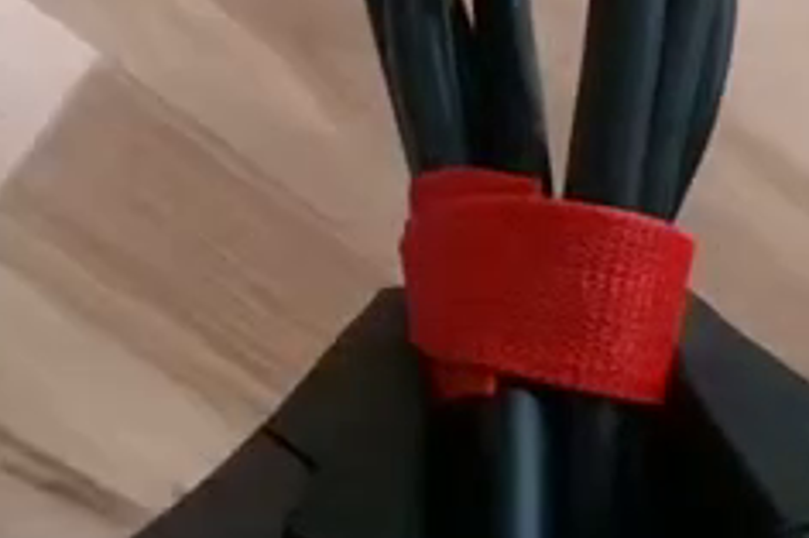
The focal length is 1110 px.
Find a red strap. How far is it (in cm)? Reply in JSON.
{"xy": [546, 279], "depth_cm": 7.9}
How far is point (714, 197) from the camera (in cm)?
18.7
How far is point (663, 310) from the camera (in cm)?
8.1
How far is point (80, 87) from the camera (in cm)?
16.9
